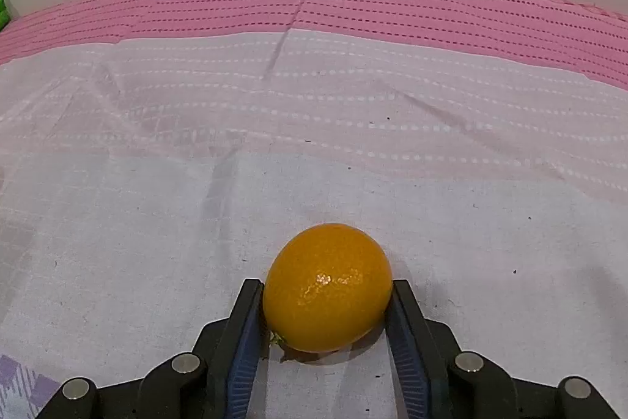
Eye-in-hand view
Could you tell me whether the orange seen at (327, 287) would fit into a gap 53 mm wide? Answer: Yes.
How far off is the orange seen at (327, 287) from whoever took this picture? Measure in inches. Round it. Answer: 4 in.
